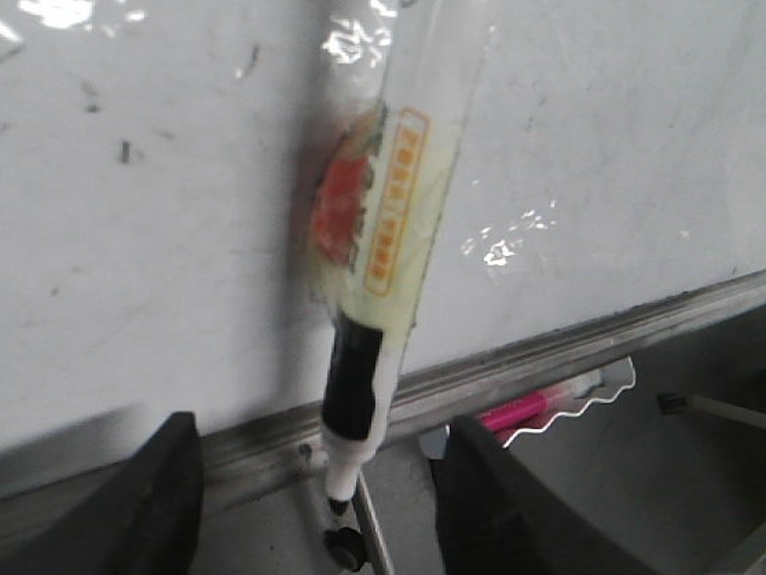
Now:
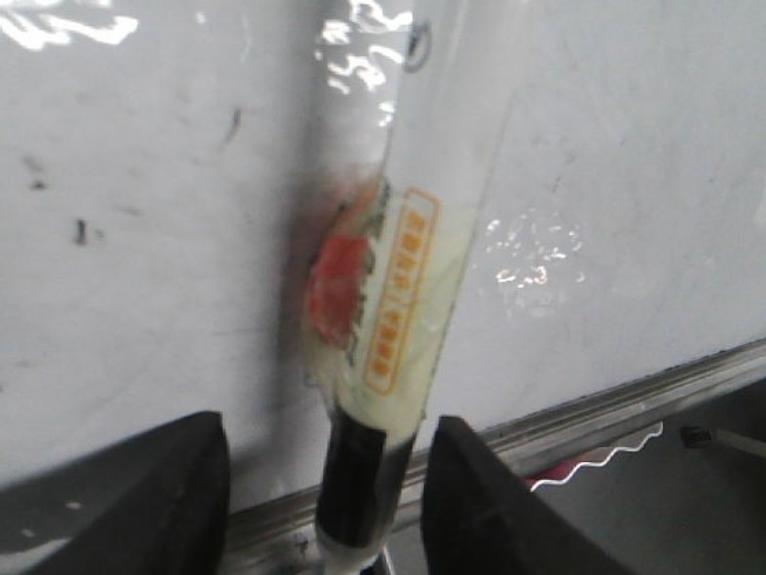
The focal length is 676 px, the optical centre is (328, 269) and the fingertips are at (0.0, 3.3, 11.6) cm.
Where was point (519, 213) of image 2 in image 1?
[496, 149]
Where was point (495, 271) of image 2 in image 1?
[475, 203]
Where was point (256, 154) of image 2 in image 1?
[271, 87]
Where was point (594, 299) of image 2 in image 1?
[565, 234]
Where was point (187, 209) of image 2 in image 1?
[212, 135]
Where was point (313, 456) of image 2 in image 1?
[317, 371]
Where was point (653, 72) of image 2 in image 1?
[614, 22]
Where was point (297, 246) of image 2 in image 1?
[304, 173]
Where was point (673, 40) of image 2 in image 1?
out of view
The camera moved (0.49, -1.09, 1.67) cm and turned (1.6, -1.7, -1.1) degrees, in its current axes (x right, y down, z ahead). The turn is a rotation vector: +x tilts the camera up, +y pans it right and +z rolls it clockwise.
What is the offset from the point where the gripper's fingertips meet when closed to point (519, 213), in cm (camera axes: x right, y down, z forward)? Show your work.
Same point in image 1: (496, 149)
Lens distortion: small
With the camera's turn undone = (496, 149) rotated by (-1.6, 1.7, 1.1) degrees = (519, 171)
Shift in y = 171 - 213 = -42 px
Pixels from centre = 171 - 269 = -98 px
Depth = (focal length · move down - pixels from centre · move ahead) / shift = (676 · (-1.09) - (-98) · 1.67) / (-42) = (-736.84 - (-163.66)) / (-42) = -573.18 / (-42) = 13.6 cm
Right of the camera = (x - centre x) · depth / focal length = (519 - 328) · 13.6 / 676 = 3.8 cm
Down from the camera = (y - centre y) · depth / focal length = (213 - 269) · 13.6 / 676 = -1.1 cm
Offset = (right, down, depth) - fingertips = (3.8, -1.1, 13.6) - (0.0, 3.3, 11.6) = (3.8, -4.4, 2.0) cm
Between the fingers? no
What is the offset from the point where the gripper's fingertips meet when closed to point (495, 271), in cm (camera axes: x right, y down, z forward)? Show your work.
Same point in image 1: (475, 203)
Lens distortion: small
With the camera's turn undone = (475, 203) rotated by (-1.6, 1.7, 1.1) degrees = (497, 225)
Shift in y = 225 - 271 = -46 px
Pixels from centre = 225 - 269 = -44 px
Depth = (focal length · move down - pixels from centre · move ahead) / shift = (676 · (-1.09) - (-44) · 1.67) / (-46) = (-736.84 - (-73.48)) / (-46) = -663.36 / (-46) = 14.4 cm
Right of the camera = (x - centre x) · depth / focal length = (495 - 328) · 14.4 / 676 = 3.6 cm
Down from the camera = (y - centre y) · depth / focal length = (271 - 269) · 14.4 / 676 = 0.0 cm
Offset = (right, down, depth) - fingertips = (3.6, 0.0, 14.4) - (0.0, 3.3, 11.6) = (3.6, -3.3, 2.8) cm
Between the fingers? no
